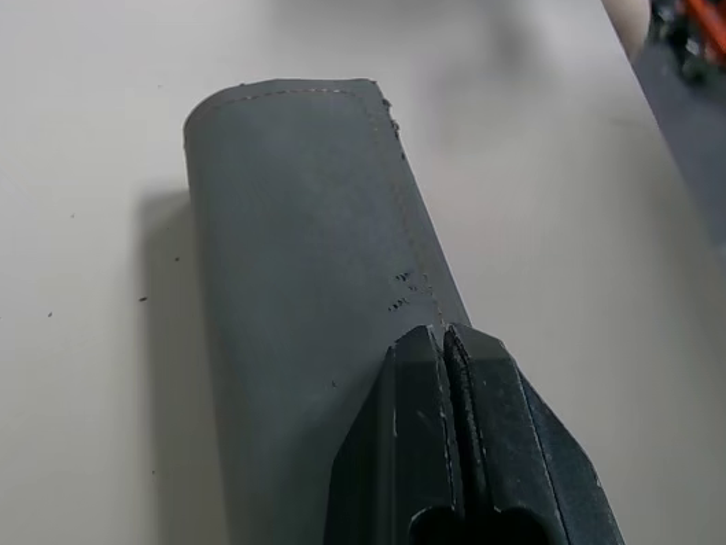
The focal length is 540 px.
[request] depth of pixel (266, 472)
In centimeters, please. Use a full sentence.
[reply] The camera sees pixel (266, 472) at a depth of 9.0 cm.
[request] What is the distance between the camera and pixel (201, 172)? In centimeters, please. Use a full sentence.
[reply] The distance between the lens and pixel (201, 172) is 13.1 cm.
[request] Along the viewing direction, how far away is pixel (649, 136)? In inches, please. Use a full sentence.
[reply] The camera is separated from pixel (649, 136) by 8.8 in.
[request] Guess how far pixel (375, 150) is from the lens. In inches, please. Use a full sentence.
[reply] Seen from the camera, pixel (375, 150) lies at a depth of 5.1 in.
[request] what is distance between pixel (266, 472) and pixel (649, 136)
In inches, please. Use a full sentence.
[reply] The straight-line distance between pixel (266, 472) and pixel (649, 136) is 8.3 in.
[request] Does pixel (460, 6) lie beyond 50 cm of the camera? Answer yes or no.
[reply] no
